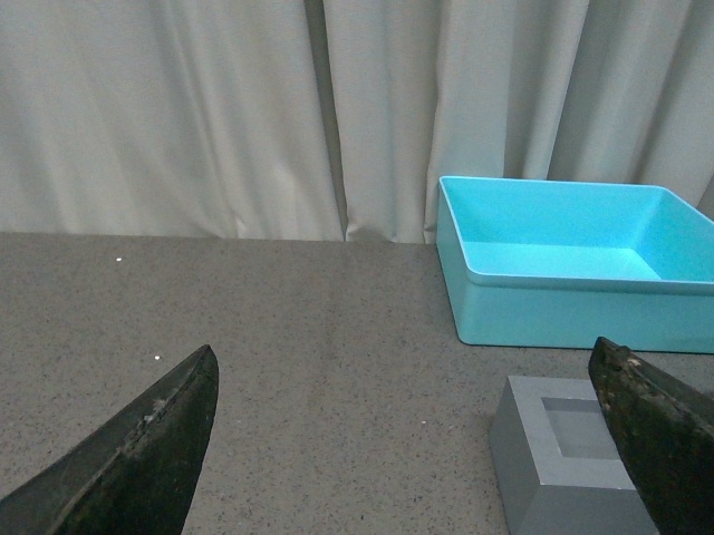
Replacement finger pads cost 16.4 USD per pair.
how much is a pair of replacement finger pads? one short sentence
A pair costs 16.4 USD.
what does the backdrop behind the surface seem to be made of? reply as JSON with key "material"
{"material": "fabric"}
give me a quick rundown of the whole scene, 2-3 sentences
Two dark gripper fingers reach in from the bottom corners over a speckled grey-brown surface. A grey block with a square recess sits at the lower right, partly hidden by the right finger, and an empty light blue open bin is behind it. Pale curtains hang across the back.
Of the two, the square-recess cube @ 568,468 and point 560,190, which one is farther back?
Point 560,190.
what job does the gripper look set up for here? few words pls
Probably putting the grey block in the bin
